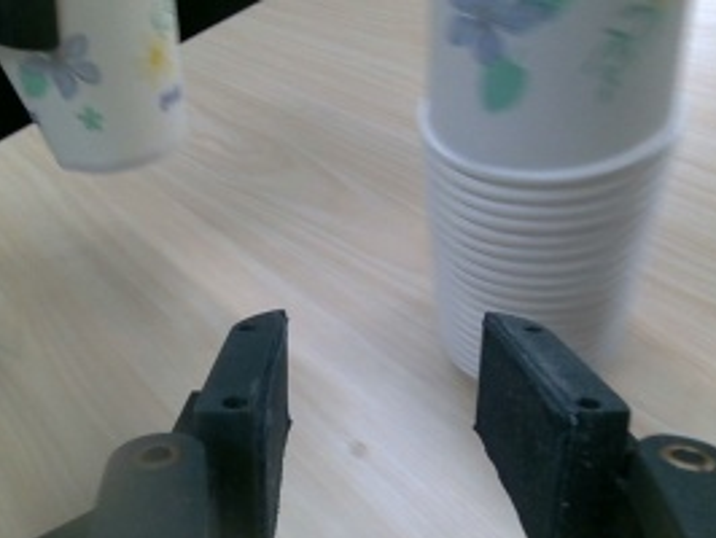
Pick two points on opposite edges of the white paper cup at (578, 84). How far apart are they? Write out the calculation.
True span ≈ 6.0 cm
Edge pixels: (429, 84), (674, 84)
Span in pixels = 674 − 429 = 245 px
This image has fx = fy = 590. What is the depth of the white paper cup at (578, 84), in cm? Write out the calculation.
Distance from the camera = focal length × true span / span in pixels = 590 × 6.0 / 245 = 14.4 cm
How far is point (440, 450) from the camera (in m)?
0.216
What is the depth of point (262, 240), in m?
0.314
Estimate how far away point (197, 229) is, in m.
0.333
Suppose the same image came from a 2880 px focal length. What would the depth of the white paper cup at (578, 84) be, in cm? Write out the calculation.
Distance from the camera = focal length × true span / span in pixels = 2880 × 6.0 / 245 = 70.5 cm
